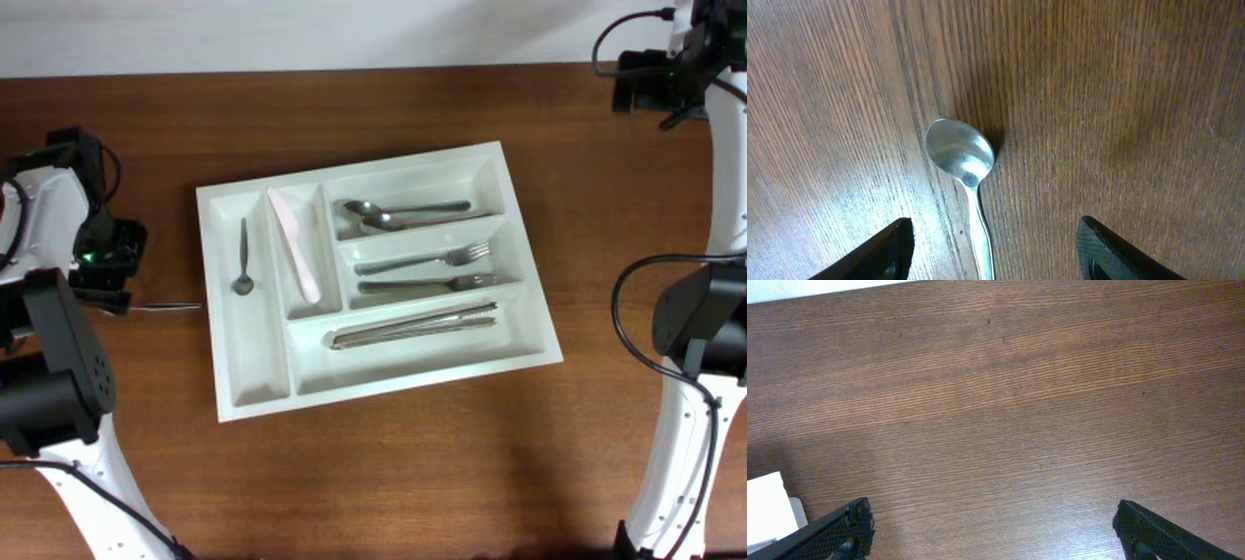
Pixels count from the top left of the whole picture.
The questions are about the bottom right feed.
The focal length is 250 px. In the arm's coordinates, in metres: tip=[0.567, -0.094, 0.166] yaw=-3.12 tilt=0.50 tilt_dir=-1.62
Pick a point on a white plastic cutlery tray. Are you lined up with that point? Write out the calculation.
White plastic cutlery tray: pixel (767, 506)
Spot straight below the gripper: (988, 464)
Error right in the image: about -0.215 m
Error up in the image: about -0.039 m
Image right, in the arm's axes = (cos(yaw), sin(yaw)) = (cos(-3.12), sin(-3.12)) = (-1.000, -0.022)
Image up, in the arm's axes = (-sin(yaw), cos(yaw)) = (0.022, -1.000)
Move = error right * image right + error up * image up = -0.215 * (-1.000, -0.022) + (-0.039) * (0.022, -1.000) = (0.214, 0.044) m
Goal = tip + move = (0.567, -0.094) + (0.214, 0.044) = (0.781, -0.050) m
Length of the move = sqrt(0.214^2 + 0.044^2) = 0.218 m
Lined up (within 0.02 m)? 0.218 >= 0.02, so no
